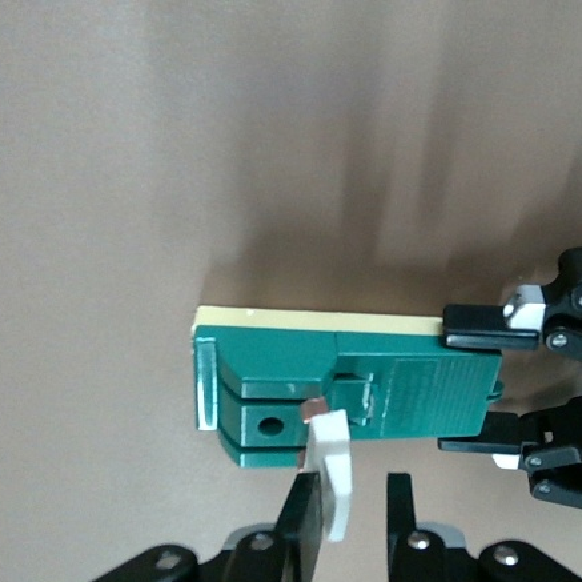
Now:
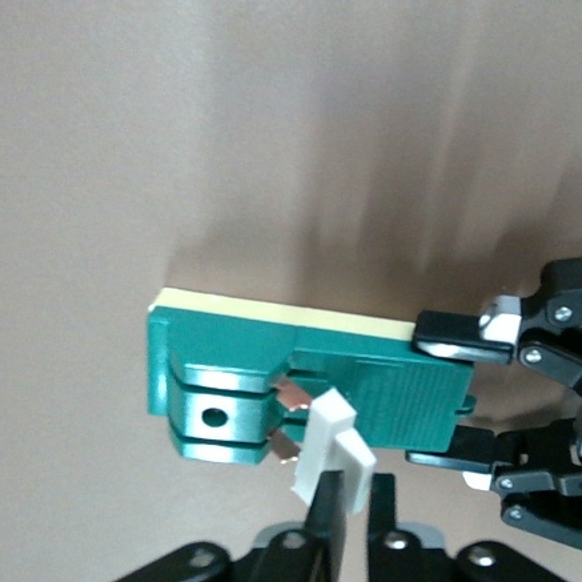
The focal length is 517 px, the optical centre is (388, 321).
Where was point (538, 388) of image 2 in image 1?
[554, 366]
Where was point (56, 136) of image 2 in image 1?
[89, 167]
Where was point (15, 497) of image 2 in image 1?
[60, 517]
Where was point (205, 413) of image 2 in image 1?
[262, 423]
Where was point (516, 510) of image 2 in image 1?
[544, 485]
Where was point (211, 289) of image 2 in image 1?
[244, 302]
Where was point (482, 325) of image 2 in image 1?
[508, 315]
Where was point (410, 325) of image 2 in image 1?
[439, 320]
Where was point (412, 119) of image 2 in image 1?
[431, 126]
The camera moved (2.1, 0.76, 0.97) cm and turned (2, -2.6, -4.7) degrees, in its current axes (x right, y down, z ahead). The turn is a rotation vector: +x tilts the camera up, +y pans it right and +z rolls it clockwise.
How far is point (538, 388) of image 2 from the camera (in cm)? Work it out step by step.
Match in image 1: (554, 366)
Lens distortion: small
Corrected for the turn = (554, 366) rotated by (-2, 2.6, 4.7) degrees = (576, 400)
Parallax in x = 576 - 538 = 38 px
Pixels from centre = 576 - 388 = 188 px
Depth = (focal length · move right - pixels from centre · move ahead) / parallax = (517 · 2.1 - 188 · 0.97) / 38 = (1085.7 - 182.36) / 38 = 903.34 / 38 = 23.8 cm
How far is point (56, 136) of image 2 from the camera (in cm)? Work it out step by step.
Match in image 1: (89, 167)
Lens distortion: small
Corrected for the turn = (89, 167) rotated by (-2, 2.6, 4.7) degrees = (135, 168)
Parallax in x = 135 - 56 = 79 px
Pixels from centre = 135 - 388 = -253 px
Depth = (focal length · move right - pixels from centre · move ahead) / parallax = (517 · 2.1 - (-253) · 0.97) / 79 = (1085.7 - (-245.41)) / 79 = 1331.11 / 79 = 16.8 cm
